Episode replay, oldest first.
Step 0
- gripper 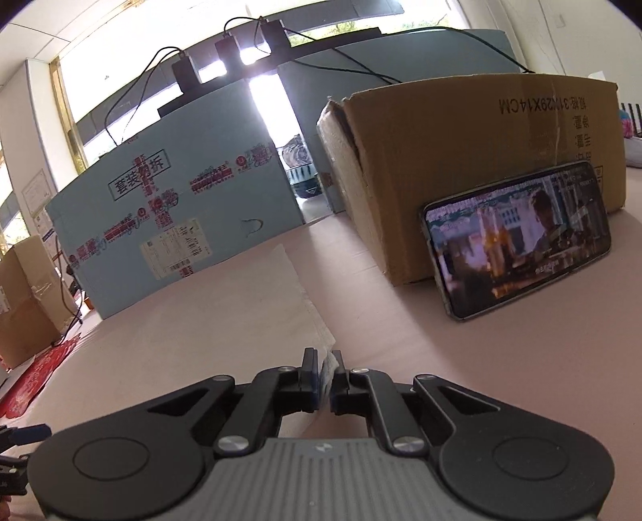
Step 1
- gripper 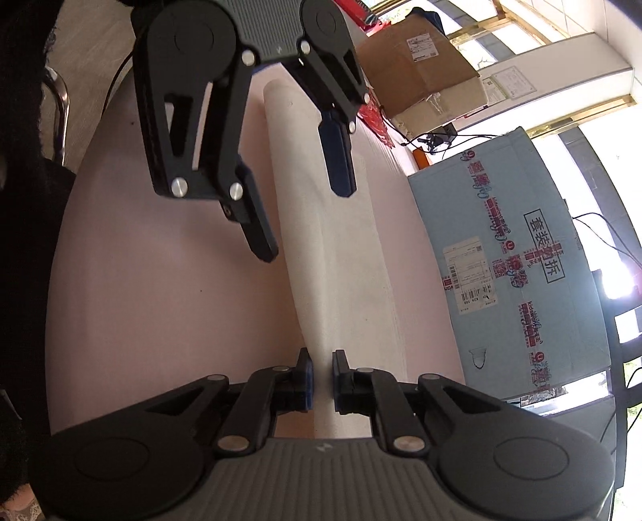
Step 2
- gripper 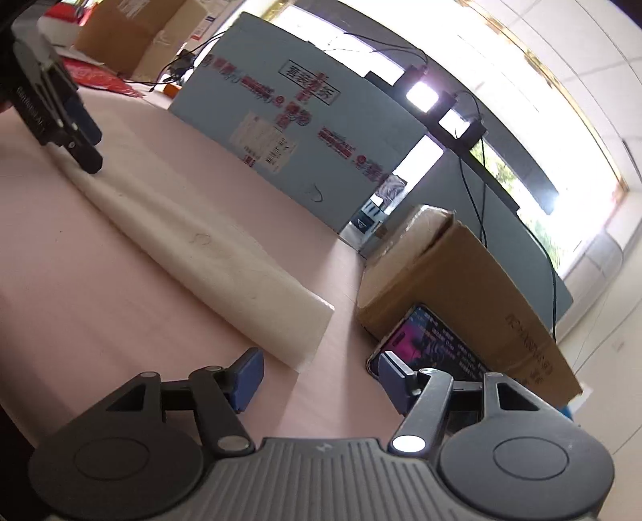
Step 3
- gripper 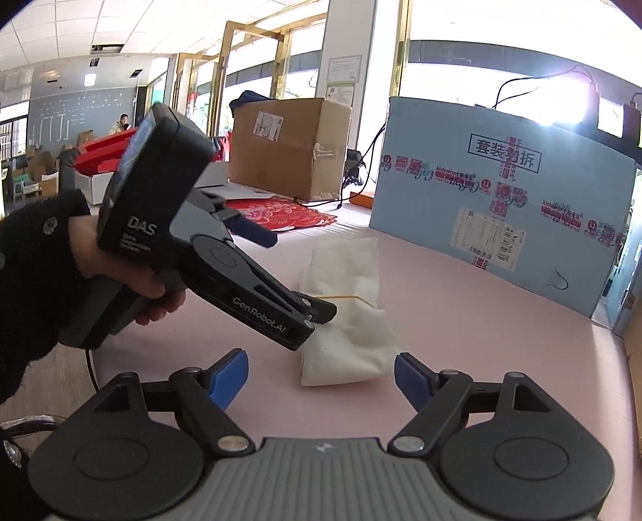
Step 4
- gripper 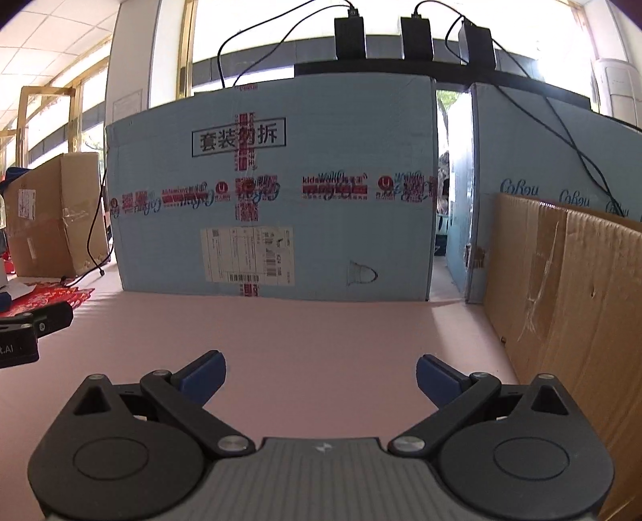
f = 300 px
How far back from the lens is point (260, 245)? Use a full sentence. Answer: Point (260, 245) lies at roughly 14.3 inches from the camera.
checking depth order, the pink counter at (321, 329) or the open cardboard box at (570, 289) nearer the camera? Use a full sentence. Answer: Of the pink counter at (321, 329) and the open cardboard box at (570, 289), the lower depth value goes to the open cardboard box.
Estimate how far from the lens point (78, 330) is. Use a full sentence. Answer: The z-distance from the camera to point (78, 330) is 11.4 inches.
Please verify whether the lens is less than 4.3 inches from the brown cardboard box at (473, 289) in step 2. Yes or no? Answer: No.
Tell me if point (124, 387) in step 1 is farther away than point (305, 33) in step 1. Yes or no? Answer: No.
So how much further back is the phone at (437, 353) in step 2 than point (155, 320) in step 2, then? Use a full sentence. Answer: Relative to the camera, the phone at (437, 353) in step 2 is deeper than point (155, 320) in step 2 by 4.4 inches.
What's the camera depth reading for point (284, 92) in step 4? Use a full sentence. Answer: The distance between the lens and point (284, 92) in step 4 is 11.7 inches.
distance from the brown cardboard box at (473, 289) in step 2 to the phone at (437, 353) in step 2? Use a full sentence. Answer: The direct distance between the brown cardboard box at (473, 289) in step 2 and the phone at (437, 353) in step 2 works out to 2.6 inches.
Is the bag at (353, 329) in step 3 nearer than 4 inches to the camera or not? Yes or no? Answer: No.
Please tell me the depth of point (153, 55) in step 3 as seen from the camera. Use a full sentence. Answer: The distance between the camera and point (153, 55) in step 3 comes out to 128.9 inches.
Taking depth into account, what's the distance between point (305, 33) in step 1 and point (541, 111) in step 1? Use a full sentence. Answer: The estimated distance from point (541, 111) in step 1 to point (305, 33) in step 1 is 93.8 inches.
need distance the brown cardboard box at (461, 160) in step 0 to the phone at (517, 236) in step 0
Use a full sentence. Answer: Between the brown cardboard box at (461, 160) in step 0 and the phone at (517, 236) in step 0, the distance is 2.4 inches.
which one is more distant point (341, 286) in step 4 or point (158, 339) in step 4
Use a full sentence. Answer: Between point (158, 339) in step 4 and point (341, 286) in step 4, the one that lies farther from the camera is point (341, 286) in step 4.
